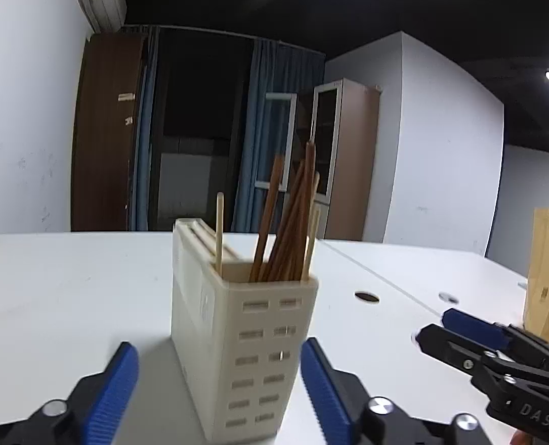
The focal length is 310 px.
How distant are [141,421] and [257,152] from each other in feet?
10.602

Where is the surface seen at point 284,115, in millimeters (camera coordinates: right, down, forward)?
(140, -1171, 3265)

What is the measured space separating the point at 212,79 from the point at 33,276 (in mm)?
3238

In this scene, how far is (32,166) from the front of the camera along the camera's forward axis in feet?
4.001

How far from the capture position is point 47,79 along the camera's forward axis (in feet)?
4.092

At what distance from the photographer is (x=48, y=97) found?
1.310 metres

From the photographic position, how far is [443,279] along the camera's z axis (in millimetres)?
906

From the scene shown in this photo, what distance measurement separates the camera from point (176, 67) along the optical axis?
3028mm

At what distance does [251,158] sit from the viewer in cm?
331.3

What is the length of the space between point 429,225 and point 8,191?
3027 mm

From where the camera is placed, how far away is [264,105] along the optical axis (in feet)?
10.645

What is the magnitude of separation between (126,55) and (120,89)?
0.940ft

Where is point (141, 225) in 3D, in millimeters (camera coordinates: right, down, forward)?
(-1413, 1, 3137)

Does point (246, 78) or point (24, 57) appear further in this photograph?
point (246, 78)

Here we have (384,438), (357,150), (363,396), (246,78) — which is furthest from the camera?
(246,78)

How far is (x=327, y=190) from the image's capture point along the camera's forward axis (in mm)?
2583

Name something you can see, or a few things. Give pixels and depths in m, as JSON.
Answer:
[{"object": "white table", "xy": [13, 316], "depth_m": 0.337}, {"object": "cream slotted utensil holder", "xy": [244, 342], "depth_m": 0.205}]

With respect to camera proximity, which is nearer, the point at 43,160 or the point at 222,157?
the point at 43,160
